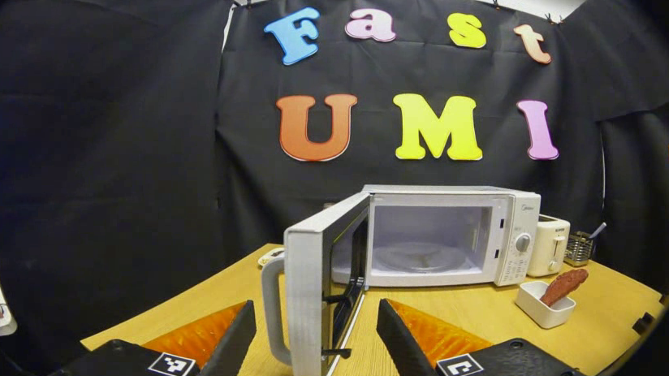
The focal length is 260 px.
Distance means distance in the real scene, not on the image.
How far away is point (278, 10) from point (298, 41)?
0.277 metres

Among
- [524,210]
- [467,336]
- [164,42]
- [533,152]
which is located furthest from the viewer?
[533,152]

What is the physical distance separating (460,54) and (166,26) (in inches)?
47.21

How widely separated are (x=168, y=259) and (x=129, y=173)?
346mm

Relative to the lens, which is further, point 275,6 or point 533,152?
point 275,6

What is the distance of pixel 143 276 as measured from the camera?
61.5cm

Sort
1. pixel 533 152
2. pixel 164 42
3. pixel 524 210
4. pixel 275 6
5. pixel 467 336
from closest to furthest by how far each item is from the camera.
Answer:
1. pixel 467 336
2. pixel 524 210
3. pixel 164 42
4. pixel 533 152
5. pixel 275 6

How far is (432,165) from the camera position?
0.931 metres

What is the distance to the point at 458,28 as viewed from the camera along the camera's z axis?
888 mm

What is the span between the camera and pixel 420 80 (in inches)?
36.56

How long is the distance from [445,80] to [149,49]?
1.136 m

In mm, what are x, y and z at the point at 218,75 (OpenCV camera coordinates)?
(-473, -533, 904)

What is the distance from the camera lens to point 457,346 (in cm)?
8.4

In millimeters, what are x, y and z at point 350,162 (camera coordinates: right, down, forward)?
(59, -105, 952)

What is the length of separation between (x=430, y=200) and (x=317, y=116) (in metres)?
0.648

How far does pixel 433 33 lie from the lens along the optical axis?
35.63 inches

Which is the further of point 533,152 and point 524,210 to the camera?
point 533,152

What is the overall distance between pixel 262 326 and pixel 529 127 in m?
1.172

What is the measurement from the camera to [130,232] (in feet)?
1.962

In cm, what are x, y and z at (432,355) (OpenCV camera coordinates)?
(4.1, 7.8, 8.1)

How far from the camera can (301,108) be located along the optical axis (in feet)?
3.152

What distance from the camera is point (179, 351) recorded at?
7.3 cm
